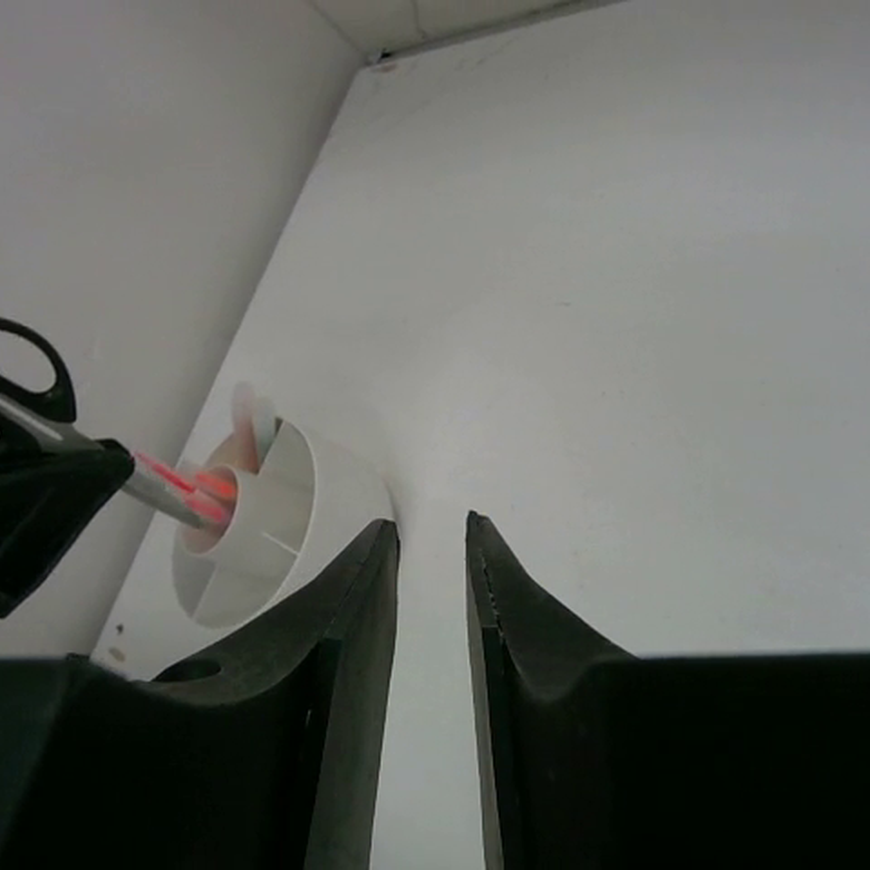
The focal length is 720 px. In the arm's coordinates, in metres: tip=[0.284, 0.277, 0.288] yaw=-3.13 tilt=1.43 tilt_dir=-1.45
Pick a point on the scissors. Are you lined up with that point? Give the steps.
Scissors: pixel (31, 421)
Going straight down, the gripper lands at: (780, 706)
Error right in the picture ~ -0.221 m
Error up in the picture ~ 0.106 m
Picture right, in the arm's axes = (cos(yaw), sin(yaw)) = (cos(-3.13), sin(-3.13)) = (-1.000, -0.012)
Picture up, in the arm's axes = (-sin(yaw), cos(yaw)) = (0.012, -1.000)
Move = error right * picture right + error up * picture up = -0.221 * (-1.000, -0.012) + 0.106 * (0.012, -1.000) = (0.222, -0.103) m
Goal = tip + move = (0.284, 0.277) + (0.222, -0.103) = (0.506, 0.174) m
Distance to move = sqrt(0.222**2 + (-0.103)**2) = 0.245 m
Lined up (within 0.02 m)? 0.245 >= 0.02, so no
